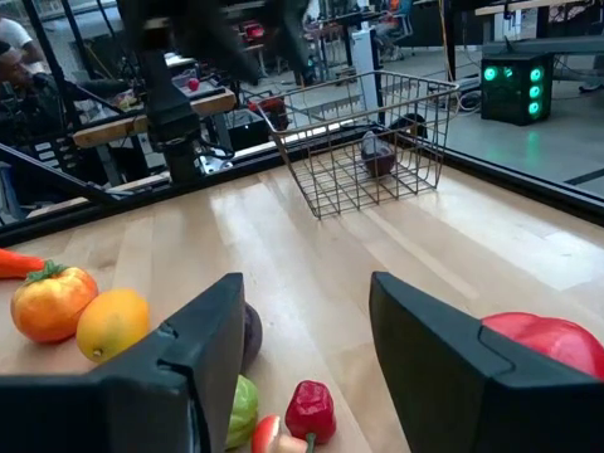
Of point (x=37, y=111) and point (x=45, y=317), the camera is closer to point (x=45, y=317).
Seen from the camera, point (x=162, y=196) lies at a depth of 29 in.
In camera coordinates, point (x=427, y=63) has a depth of 178 in.
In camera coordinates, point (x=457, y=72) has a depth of 168 in.
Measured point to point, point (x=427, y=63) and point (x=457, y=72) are 15 in apart.
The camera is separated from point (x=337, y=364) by 12 in.
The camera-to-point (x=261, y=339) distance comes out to 13 in.
